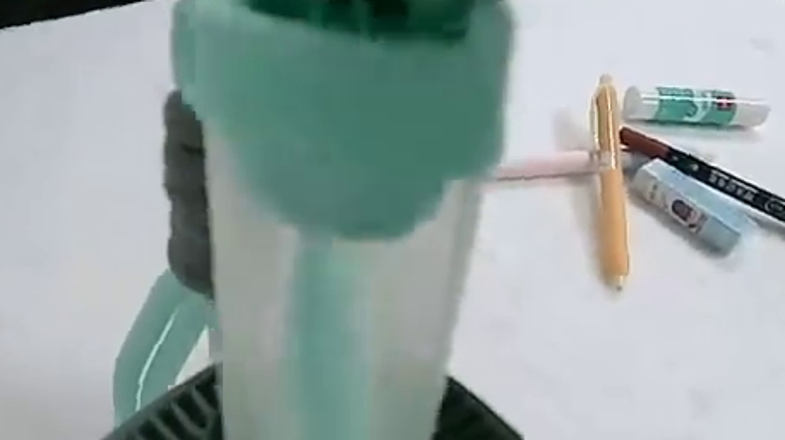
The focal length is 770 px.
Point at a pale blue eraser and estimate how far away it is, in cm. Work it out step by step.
Pixel: (691, 204)
Edges: (643, 166), (740, 240)
Size in the image = sqrt((740 - 643)^2 + (240 - 166)^2) = 122 px
Real size ≈ 5.4 cm
Depth = focal length * real size / size in the image = 770 * 5.4 / 122 = 34.1 cm
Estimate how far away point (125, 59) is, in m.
0.44
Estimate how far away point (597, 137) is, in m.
0.39
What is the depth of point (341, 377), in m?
0.09
